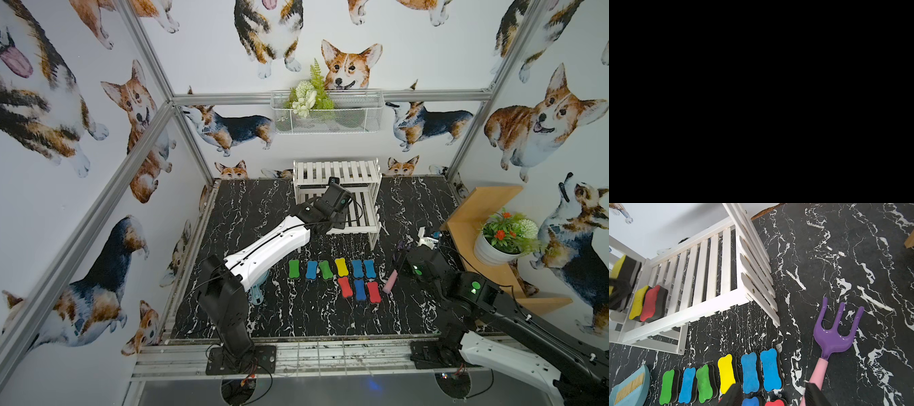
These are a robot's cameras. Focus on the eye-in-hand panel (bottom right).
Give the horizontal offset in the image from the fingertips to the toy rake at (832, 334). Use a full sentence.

The side offset from the fingertips to the toy rake at (832, 334) works out to 11.1 cm right.

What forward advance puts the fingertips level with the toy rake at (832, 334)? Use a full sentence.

Along the tool axis, the toy rake at (832, 334) sits beyond the tool tip by 16.3 cm.

